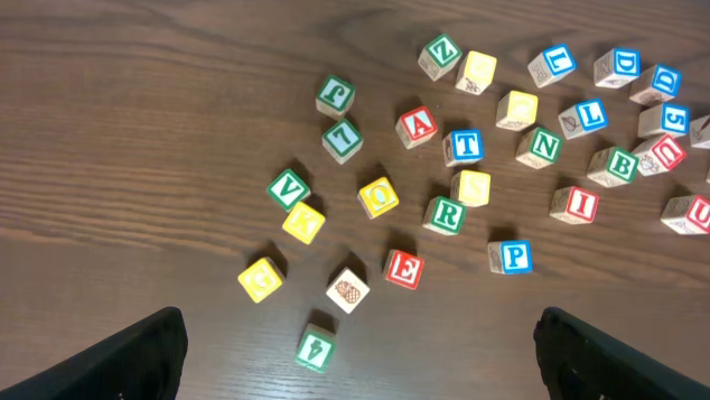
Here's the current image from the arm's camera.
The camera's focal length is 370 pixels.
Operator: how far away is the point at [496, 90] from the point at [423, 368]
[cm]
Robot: approximately 30.6 cm
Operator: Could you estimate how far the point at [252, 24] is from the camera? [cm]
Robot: approximately 39.5 cm
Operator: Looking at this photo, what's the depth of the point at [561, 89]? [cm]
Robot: approximately 40.9 cm
